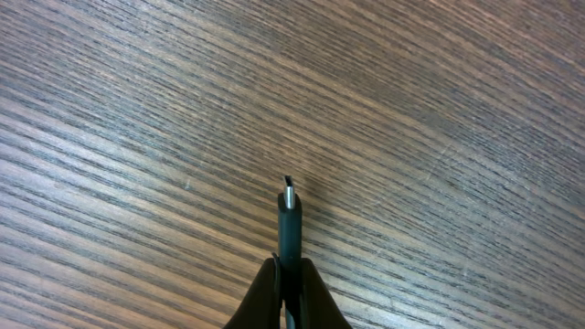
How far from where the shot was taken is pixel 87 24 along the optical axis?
8.6cm

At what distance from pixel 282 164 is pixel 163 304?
75 mm

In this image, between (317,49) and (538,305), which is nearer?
(317,49)

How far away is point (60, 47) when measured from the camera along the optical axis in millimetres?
88

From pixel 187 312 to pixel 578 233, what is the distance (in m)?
0.141

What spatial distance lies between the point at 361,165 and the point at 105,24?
0.288 feet

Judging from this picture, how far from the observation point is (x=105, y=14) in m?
0.085

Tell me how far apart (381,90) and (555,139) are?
2.17 inches

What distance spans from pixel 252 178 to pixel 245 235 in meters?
0.021

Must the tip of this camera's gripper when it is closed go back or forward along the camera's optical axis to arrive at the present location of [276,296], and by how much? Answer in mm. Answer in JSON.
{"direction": "back", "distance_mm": 26}

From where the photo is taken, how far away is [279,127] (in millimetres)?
92

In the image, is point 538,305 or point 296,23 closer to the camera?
point 296,23

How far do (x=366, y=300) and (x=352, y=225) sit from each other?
0.104 feet

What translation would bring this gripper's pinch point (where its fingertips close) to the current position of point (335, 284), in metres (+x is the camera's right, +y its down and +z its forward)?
(0.017, 0.010, 0.014)

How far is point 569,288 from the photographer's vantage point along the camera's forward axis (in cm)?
10.4

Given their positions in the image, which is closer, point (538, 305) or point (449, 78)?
point (449, 78)

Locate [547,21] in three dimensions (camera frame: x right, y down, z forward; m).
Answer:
(0.070, -0.039, 0.080)

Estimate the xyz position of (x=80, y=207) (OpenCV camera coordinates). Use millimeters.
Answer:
(-74, 16, 104)

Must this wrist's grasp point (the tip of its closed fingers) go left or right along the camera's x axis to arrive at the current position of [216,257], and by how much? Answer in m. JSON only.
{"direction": "left", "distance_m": 0.026}

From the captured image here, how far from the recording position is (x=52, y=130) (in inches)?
3.79

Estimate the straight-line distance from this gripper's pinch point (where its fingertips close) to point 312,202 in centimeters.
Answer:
2.4

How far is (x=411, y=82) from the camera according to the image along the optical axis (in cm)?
8.6

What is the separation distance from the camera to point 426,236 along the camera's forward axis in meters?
0.101

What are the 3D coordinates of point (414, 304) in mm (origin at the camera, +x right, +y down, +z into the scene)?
(46, 52, 109)

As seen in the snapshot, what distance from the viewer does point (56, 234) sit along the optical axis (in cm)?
10.8
